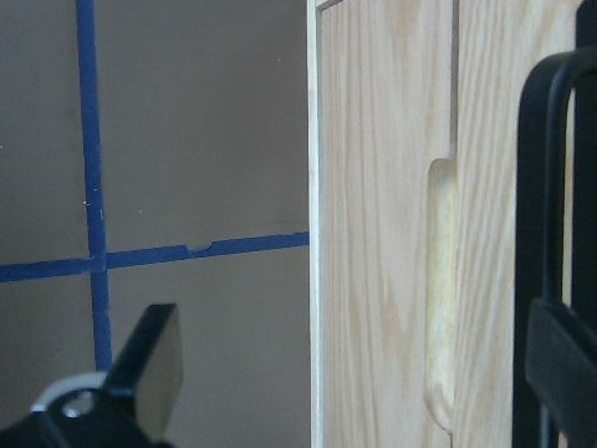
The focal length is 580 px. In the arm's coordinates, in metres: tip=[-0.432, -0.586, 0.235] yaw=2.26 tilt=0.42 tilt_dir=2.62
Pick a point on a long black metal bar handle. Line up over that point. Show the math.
Long black metal bar handle: at (554, 79)
Where the gripper would land: (200, 223)
Gap right in the image ≈ 0.048 m
Gap up in the image ≈ 0.065 m
Image right, in the arm's axes = (cos(yaw), sin(yaw)) = (cos(2.26), sin(2.26)) = (-0.636, 0.772)
Image up, in the arm's axes = (-sin(yaw), cos(yaw)) = (-0.772, -0.636)
Move = gap right × image right + gap up × image up = 0.048 × (-0.636, 0.772) + 0.065 × (-0.772, -0.636) = (-0.081, -0.004) m
New position = tip + move = (-0.432, -0.586) + (-0.081, -0.004) = (-0.513, -0.590) m
Length of the move = √((-0.081)² + (-0.004)²) = 0.081 m
Lined up to begin with (within 0.02 m)? 0.081 ≥ 0.02, so no
